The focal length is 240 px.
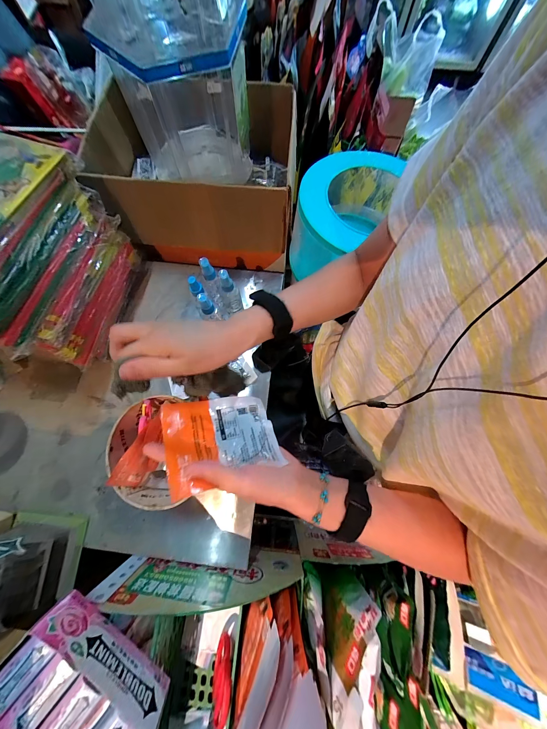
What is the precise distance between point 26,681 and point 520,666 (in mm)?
437

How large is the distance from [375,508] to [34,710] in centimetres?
38.1

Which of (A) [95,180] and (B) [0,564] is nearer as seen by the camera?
(B) [0,564]

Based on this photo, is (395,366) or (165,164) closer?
(395,366)

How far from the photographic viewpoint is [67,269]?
402 millimetres

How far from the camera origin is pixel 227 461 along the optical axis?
25.1 cm

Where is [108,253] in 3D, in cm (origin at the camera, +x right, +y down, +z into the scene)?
(-31.3, -21.1, 46.3)

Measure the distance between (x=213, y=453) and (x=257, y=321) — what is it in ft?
0.479

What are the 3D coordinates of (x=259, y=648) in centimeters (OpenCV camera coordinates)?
(-2.0, 39.0, 33.6)

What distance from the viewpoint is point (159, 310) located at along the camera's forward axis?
1.797ft

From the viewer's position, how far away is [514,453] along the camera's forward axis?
0.142 metres

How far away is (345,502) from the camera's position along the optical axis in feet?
0.807

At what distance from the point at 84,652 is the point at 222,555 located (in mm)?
202

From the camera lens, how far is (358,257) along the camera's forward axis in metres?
0.312

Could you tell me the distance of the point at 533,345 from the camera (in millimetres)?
131

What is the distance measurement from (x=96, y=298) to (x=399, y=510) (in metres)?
0.579

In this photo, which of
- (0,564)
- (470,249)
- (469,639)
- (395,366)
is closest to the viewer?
(470,249)

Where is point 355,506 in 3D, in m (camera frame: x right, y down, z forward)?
(0.083, 0.144, 0.249)

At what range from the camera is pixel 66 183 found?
373mm

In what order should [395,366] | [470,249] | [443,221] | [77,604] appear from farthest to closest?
[77,604], [395,366], [443,221], [470,249]

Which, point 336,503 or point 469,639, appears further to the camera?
point 469,639

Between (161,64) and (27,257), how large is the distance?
0.308 meters

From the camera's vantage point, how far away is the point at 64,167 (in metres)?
0.369
